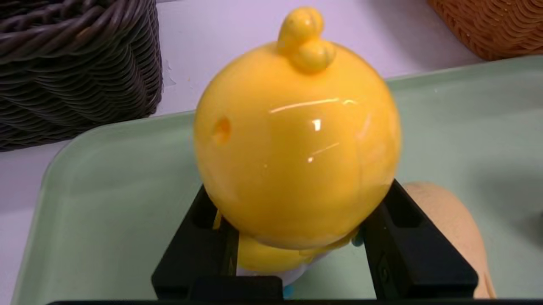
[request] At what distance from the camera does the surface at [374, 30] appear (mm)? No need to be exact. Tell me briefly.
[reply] Depth: 250mm.
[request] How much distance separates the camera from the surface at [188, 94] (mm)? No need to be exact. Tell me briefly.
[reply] It's 215mm away.
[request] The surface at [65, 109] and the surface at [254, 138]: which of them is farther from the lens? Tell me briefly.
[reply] The surface at [65, 109] is further.
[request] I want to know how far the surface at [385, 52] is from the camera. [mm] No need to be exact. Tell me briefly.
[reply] It's roughly 234mm from the lens.
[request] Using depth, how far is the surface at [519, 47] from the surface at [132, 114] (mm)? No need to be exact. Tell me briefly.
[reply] It's about 290mm.
